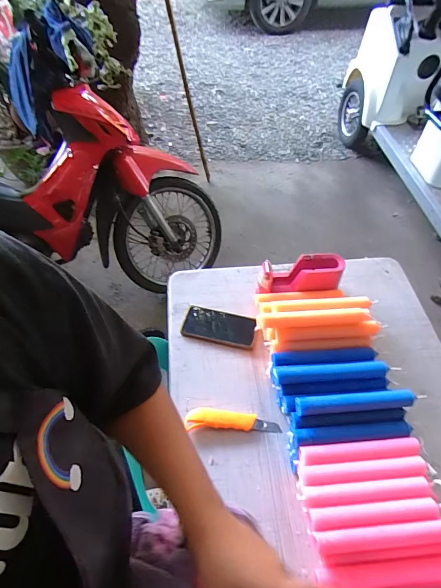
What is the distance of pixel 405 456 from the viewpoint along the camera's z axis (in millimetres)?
565

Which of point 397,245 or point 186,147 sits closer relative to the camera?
point 397,245

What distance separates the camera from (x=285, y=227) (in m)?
2.020

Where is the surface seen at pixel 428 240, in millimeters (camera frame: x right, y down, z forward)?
(1098, -283, 1898)

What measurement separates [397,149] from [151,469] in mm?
2311

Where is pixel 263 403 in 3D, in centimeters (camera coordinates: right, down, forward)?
(8.3, 20.9, 67.8)

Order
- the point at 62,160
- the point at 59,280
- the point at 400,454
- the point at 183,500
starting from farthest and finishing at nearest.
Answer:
the point at 62,160 > the point at 400,454 > the point at 183,500 > the point at 59,280

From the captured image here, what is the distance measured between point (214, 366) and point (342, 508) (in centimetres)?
33.1

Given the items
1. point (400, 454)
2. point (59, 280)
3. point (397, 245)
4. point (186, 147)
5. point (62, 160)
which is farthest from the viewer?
point (186, 147)

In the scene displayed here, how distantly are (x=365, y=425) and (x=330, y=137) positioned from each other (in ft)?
8.009

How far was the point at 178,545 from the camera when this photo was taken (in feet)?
1.260

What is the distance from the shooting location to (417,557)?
49.8cm

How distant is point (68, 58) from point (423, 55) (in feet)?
6.703

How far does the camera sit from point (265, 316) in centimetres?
66.7

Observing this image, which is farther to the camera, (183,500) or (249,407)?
(249,407)

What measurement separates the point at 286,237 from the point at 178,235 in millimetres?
682

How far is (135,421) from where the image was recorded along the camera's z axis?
0.362m

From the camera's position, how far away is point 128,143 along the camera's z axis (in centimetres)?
131.8

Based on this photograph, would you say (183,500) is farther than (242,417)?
No

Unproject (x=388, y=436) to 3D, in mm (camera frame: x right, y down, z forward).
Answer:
(278, 235, 588)

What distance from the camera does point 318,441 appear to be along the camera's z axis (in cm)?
57.8

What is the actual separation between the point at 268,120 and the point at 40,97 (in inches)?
74.53

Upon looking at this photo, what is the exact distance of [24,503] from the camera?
0.226 metres
